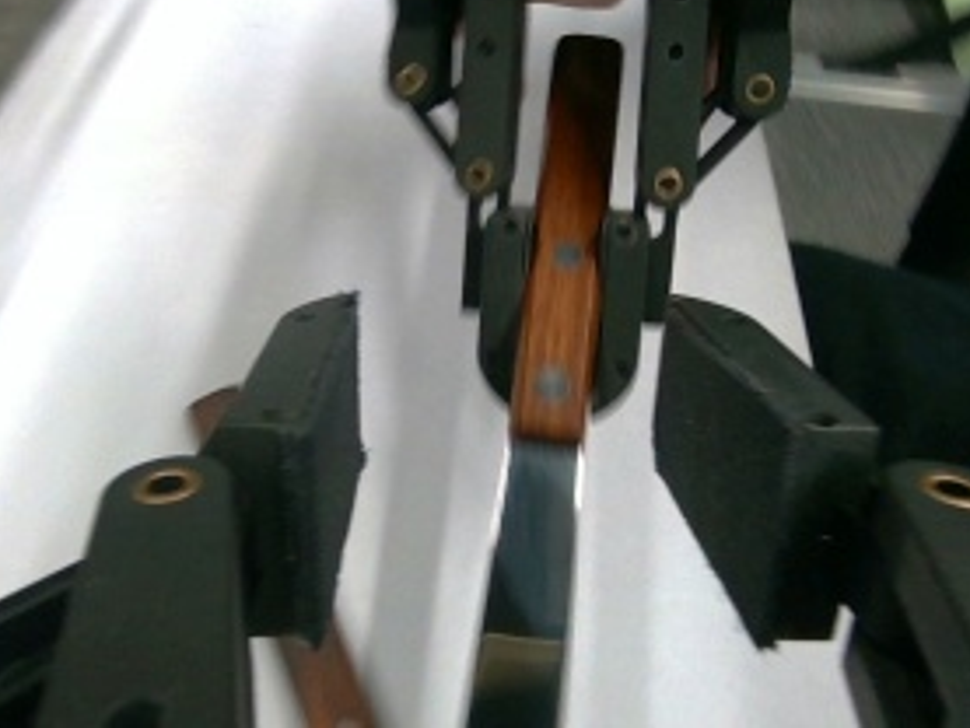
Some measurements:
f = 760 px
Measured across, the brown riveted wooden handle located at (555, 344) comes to 1.2 centimeters.
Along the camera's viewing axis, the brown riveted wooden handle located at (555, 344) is 13.9 centimeters out.
